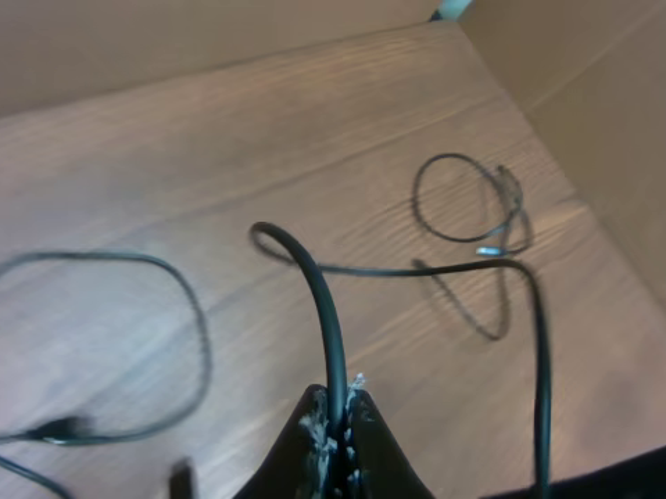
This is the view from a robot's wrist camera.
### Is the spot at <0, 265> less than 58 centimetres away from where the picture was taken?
Yes.

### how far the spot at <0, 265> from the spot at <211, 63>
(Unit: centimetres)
32.0

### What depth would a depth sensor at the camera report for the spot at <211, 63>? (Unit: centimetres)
55.1

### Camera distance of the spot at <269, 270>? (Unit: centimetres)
48.9

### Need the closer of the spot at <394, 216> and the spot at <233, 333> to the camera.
spot at <233, 333>

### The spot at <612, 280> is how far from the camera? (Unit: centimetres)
71.4

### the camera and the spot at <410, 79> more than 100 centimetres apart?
No.

